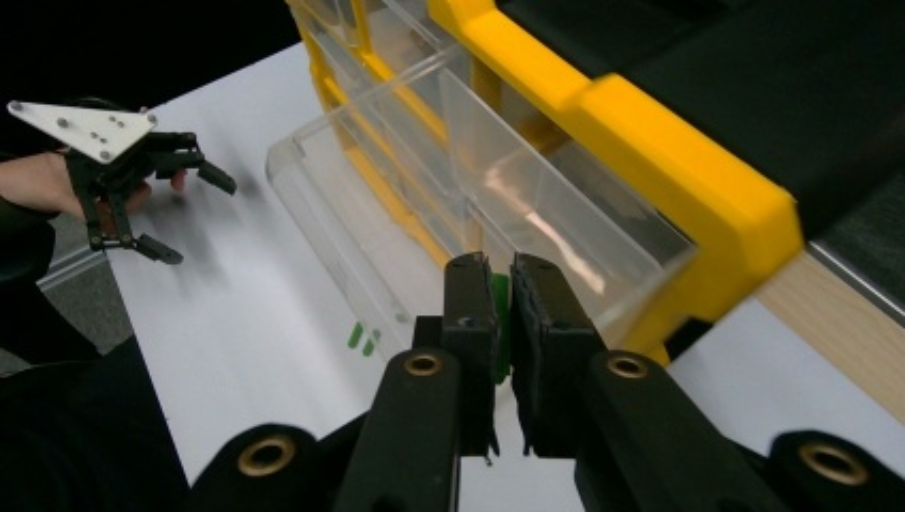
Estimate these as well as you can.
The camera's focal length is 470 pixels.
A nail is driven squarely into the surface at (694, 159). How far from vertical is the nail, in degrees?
5
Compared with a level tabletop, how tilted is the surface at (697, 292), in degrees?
90
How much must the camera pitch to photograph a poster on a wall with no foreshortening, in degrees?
60
